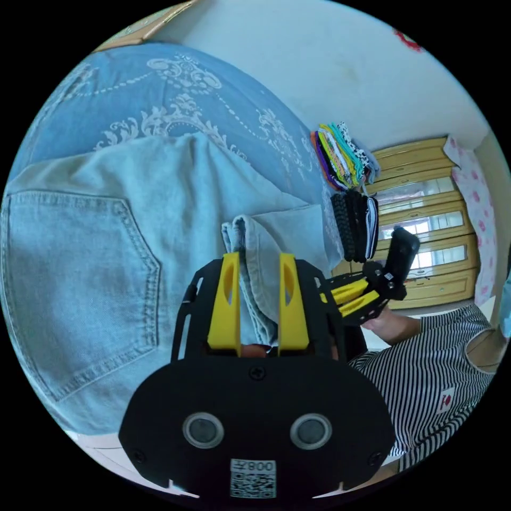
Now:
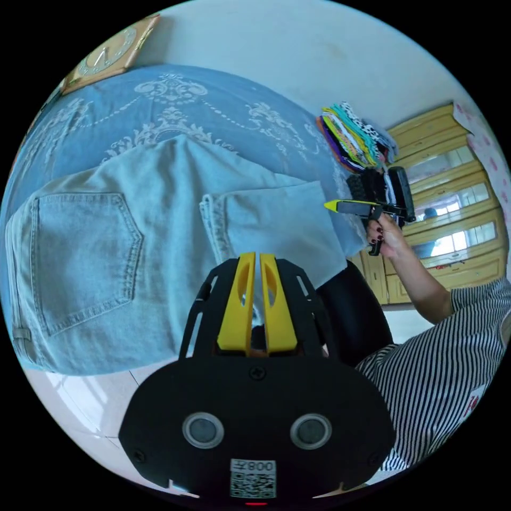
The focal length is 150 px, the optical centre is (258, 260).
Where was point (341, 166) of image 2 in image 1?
[327, 184]
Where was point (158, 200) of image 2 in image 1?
[178, 216]
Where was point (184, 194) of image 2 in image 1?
[207, 212]
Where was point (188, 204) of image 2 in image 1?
[212, 224]
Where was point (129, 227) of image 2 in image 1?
[139, 250]
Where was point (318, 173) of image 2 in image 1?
[312, 192]
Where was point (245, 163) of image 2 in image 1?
[260, 179]
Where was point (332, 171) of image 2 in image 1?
[321, 189]
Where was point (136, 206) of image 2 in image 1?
[147, 221]
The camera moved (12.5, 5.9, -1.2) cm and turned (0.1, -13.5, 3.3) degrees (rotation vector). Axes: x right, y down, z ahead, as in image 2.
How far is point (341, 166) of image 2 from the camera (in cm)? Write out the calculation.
In image 1: (327, 184)
Lens distortion: too large to triangulate
Depth ≈ 94.6 cm
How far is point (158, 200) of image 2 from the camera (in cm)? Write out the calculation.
In image 1: (178, 216)
Lens distortion: too large to triangulate
Depth ≈ 25.5 cm
